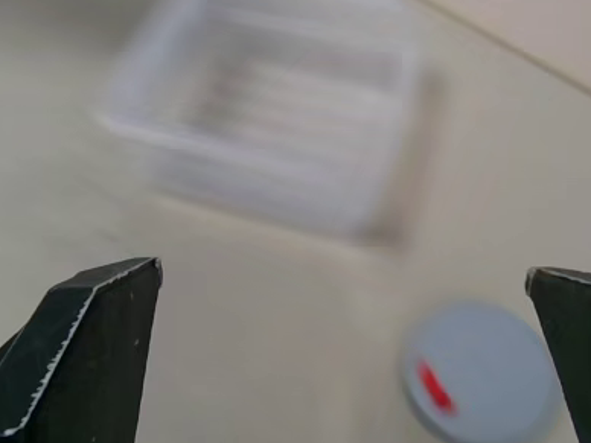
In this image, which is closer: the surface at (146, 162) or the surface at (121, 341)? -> The surface at (121, 341)
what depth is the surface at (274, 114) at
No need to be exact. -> Approx. 0.27 metres
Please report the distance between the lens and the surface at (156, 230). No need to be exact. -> Approx. 0.23 metres
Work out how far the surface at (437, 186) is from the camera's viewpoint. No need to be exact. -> Approx. 0.25 metres
